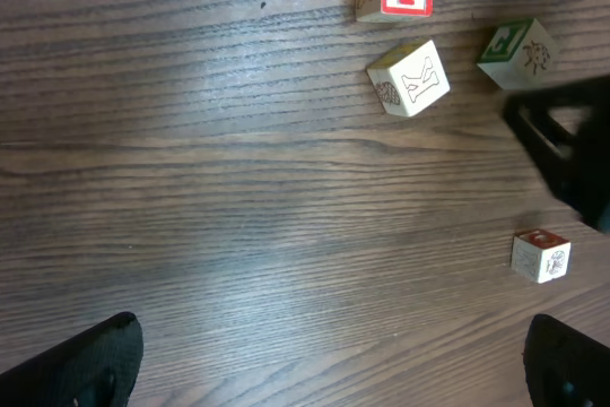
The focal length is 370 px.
Prompt: If the gripper was sweeping rightward in the camera view to line up with the pale block at (541, 249) and stopped now, which describes its error, overshot or stopped short?
Response: stopped short

Prompt: If the gripper moved right, as seen from its wrist camera, would that carry it toward the pale block at (541, 249)?
Response: yes

